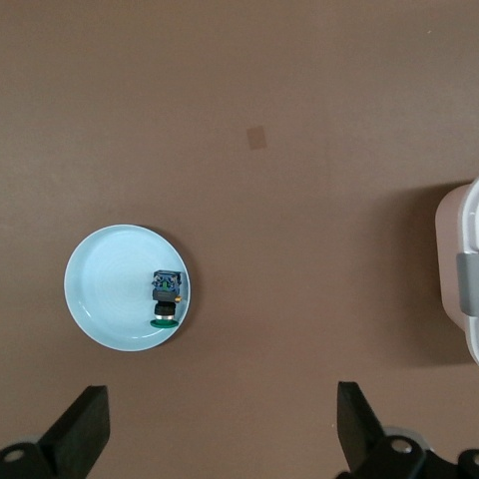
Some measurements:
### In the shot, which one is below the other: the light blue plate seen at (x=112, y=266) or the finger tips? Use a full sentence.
The finger tips appear below the light blue plate seen at (x=112, y=266) in the shot.

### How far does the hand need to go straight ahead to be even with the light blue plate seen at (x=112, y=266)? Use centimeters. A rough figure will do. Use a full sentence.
Counting only the direction the gripper points, the light blue plate seen at (x=112, y=266) is ahead of the jaw tips by 40 centimeters.

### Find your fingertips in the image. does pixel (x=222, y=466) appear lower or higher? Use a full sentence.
Pixel (x=222, y=466) is lower in the image.

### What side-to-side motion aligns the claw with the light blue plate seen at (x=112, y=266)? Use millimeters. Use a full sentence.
In the left-right direction, the light blue plate seen at (x=112, y=266) is displaced from the claw by 191 millimeters left.

